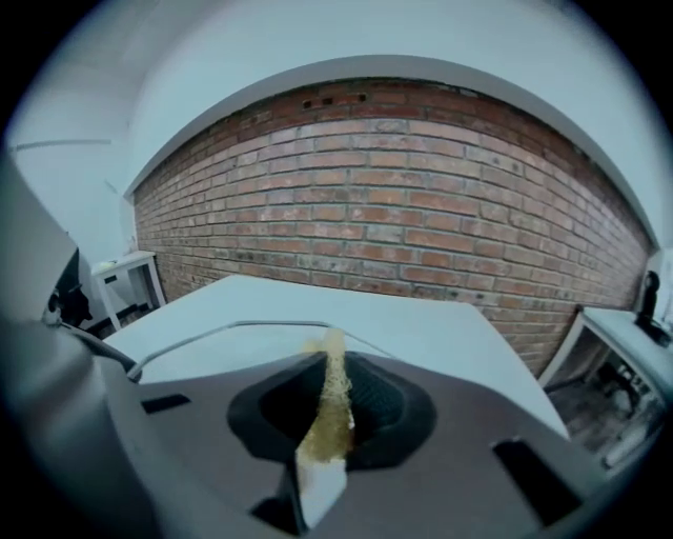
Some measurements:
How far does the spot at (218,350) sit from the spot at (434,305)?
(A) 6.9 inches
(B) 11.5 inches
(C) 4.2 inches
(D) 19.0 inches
D

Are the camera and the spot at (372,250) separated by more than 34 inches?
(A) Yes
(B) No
B

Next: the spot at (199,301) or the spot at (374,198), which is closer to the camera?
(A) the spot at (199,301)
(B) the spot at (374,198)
A

